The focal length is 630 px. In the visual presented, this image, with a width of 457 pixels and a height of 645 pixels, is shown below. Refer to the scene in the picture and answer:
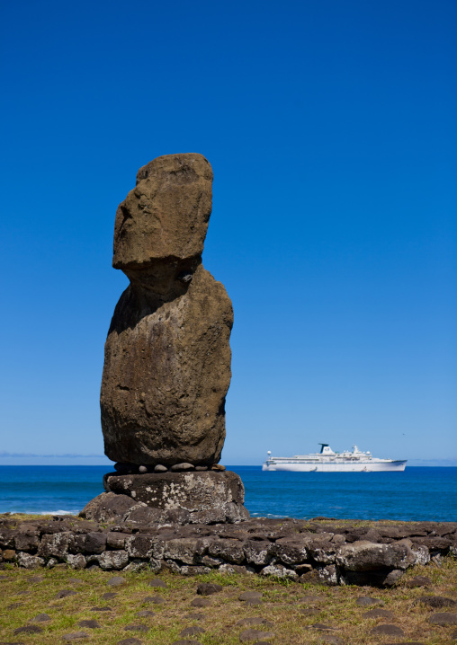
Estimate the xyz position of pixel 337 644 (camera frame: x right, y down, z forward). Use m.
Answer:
(0.98, 2.90, 5.65)

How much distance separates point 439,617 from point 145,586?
371 centimetres

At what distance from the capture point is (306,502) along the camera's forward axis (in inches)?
1844

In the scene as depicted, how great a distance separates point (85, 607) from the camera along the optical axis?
739cm

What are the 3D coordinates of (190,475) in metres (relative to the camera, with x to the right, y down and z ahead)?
(-0.69, 2.77, 11.35)

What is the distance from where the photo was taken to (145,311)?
39.9 feet

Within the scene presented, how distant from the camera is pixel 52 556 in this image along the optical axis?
9539 mm

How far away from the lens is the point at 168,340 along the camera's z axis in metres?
11.5

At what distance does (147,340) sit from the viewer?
11.7 meters

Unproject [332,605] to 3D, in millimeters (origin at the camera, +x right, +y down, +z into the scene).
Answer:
(1137, 3096, 6867)

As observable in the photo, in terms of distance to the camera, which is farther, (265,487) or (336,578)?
(265,487)

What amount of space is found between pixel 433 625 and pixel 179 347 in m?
6.62

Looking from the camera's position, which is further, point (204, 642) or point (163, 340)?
point (163, 340)

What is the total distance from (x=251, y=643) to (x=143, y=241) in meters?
7.51

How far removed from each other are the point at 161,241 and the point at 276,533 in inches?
219

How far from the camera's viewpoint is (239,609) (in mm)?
6922

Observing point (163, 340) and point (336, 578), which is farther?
point (163, 340)

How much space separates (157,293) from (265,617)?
679cm

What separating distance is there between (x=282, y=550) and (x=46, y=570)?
3.74m

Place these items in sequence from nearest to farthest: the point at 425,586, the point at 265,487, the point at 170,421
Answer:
the point at 425,586 < the point at 170,421 < the point at 265,487

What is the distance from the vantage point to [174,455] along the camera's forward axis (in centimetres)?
1151

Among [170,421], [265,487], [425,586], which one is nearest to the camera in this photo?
[425,586]

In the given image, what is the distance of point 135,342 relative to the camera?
1185cm
